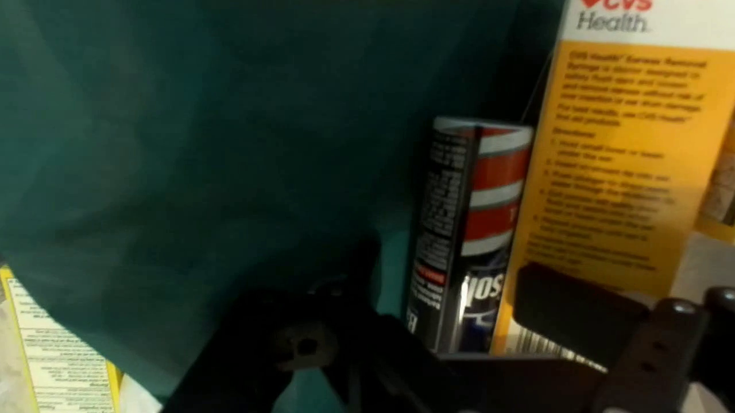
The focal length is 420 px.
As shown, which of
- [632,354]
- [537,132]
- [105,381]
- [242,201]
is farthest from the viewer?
[105,381]

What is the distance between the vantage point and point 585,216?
0.444 feet

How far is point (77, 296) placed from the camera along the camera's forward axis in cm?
10.8

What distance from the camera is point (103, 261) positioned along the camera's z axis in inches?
4.16

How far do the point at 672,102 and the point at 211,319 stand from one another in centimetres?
14.7

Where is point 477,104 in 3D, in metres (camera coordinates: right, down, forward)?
(0.035, -0.034, 0.138)

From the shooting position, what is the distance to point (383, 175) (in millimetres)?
130

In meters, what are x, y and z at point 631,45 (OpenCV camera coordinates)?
(0.074, -0.046, 0.119)

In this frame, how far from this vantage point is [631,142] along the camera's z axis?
12.6 cm

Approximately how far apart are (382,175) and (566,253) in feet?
0.220

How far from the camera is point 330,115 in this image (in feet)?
0.369

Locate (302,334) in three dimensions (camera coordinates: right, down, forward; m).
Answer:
(-0.018, 0.033, 0.111)

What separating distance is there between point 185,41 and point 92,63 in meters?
0.019

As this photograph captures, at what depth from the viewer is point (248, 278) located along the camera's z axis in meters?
0.123

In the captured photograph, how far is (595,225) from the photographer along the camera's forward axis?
135mm

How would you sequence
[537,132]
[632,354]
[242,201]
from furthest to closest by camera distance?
[537,132] > [242,201] > [632,354]

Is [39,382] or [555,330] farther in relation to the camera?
[39,382]

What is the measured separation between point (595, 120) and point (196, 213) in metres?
0.117

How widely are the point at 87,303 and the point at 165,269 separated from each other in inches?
0.84

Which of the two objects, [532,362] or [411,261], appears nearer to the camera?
[532,362]

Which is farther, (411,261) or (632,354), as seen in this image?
(411,261)

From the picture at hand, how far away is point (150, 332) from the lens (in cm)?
11.9
